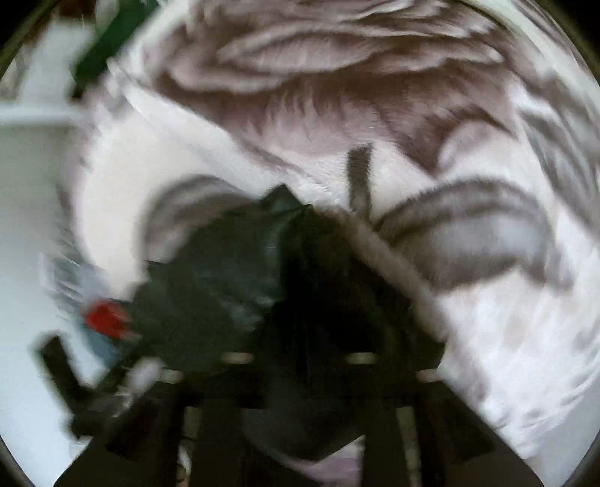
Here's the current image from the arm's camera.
Operator: Distance from camera to the point at x=217, y=81 minus distance to the point at x=430, y=235: what is it?
Robot: Along the optical axis, the point at x=217, y=81 is offset behind the point at x=430, y=235 by 3 centimeters.
Operator: Estimate how far from the lens the point at x=405, y=190 is.
Robot: From the viewpoint of this photo, the point at x=405, y=190 is 19 centimeters away.
Operator: At what distance from the camera does the point at x=461, y=195 appear?
Robot: In this image, the depth of the point at x=461, y=195 is roughly 17 centimeters.
Operator: Q: distance between the point at x=461, y=195 and the point at x=430, y=235?
Robot: The distance from the point at x=461, y=195 to the point at x=430, y=235 is 5 centimeters.
